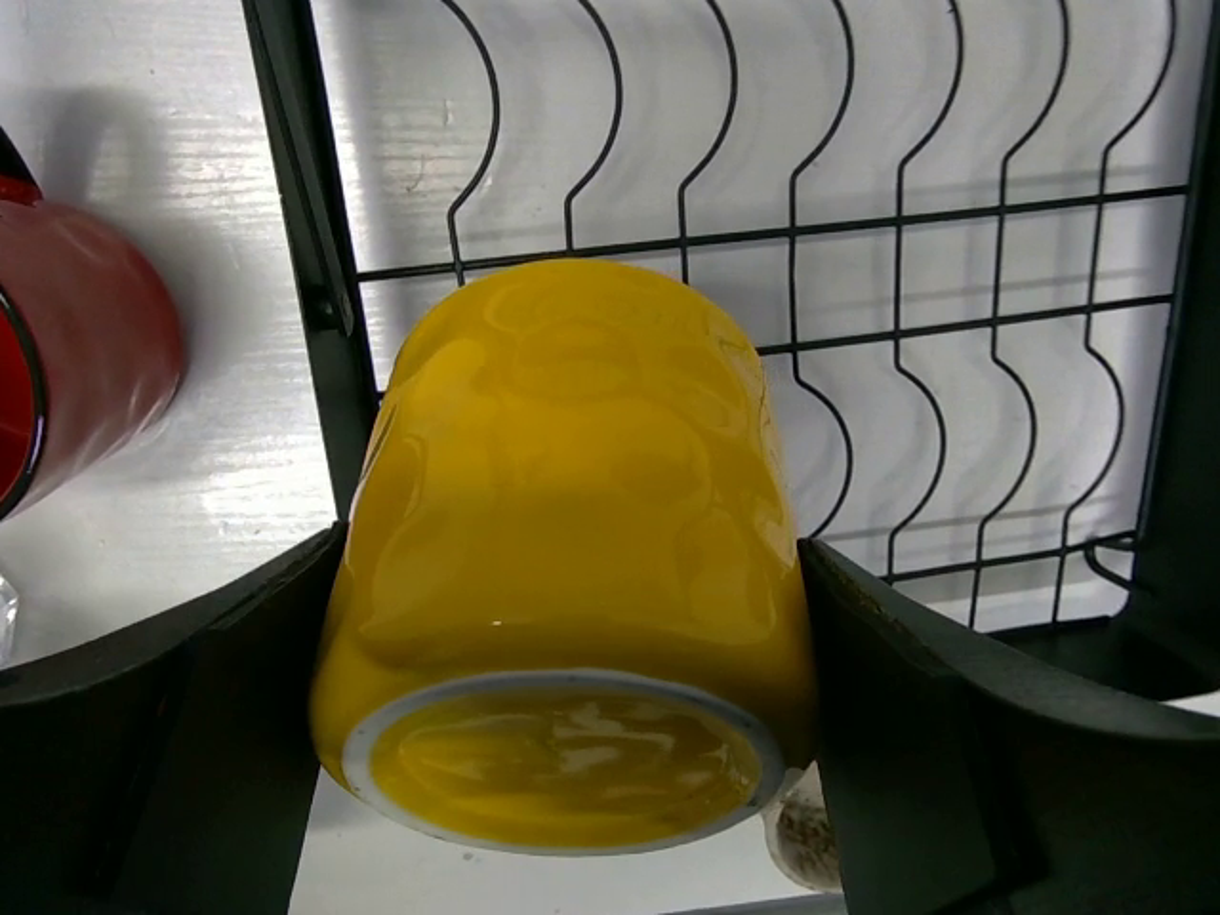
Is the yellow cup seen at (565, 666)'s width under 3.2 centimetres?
Nope.
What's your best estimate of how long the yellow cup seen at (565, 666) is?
10.6 centimetres.
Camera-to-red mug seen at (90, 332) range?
19.0 centimetres.
